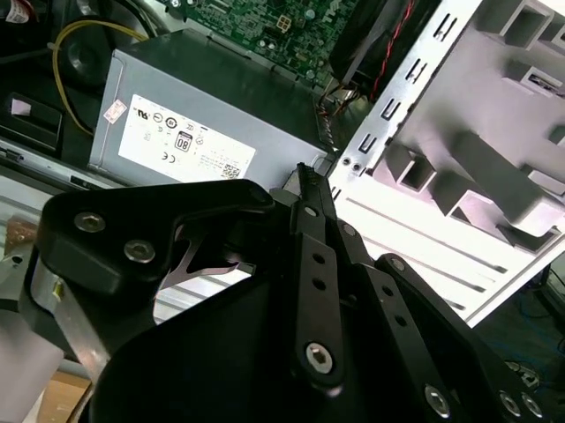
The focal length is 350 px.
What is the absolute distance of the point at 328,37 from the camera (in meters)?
0.307

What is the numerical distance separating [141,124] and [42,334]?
15.2 centimetres

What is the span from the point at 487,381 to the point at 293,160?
0.160m

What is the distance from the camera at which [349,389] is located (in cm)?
6.7

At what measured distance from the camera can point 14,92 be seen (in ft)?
0.676

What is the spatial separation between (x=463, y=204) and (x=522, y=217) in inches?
6.26

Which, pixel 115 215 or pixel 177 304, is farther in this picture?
pixel 177 304

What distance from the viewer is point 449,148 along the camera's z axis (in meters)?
0.366

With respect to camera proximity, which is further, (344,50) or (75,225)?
(344,50)

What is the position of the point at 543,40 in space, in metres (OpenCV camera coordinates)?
(0.226, -0.147, 0.299)

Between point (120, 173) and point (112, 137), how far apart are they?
0.025 meters

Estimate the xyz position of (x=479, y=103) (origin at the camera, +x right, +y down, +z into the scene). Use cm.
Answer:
(19.5, -10.5, 34.1)

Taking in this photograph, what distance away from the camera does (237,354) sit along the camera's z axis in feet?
0.216

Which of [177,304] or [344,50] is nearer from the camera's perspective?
[344,50]

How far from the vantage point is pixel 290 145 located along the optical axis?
0.698 ft

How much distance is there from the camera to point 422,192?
0.399 metres

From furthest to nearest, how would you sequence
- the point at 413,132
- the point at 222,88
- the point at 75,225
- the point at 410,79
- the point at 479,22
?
1. the point at 413,132
2. the point at 479,22
3. the point at 222,88
4. the point at 410,79
5. the point at 75,225

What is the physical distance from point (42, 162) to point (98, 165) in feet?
0.103

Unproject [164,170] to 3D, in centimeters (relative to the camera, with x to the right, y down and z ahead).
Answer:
(-7.5, -2.5, 22.5)

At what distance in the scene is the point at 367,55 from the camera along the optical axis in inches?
7.27

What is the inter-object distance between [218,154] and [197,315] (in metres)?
0.160

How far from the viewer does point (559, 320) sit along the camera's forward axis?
102.2 centimetres

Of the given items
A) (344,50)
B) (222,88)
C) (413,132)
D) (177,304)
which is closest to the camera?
(222,88)
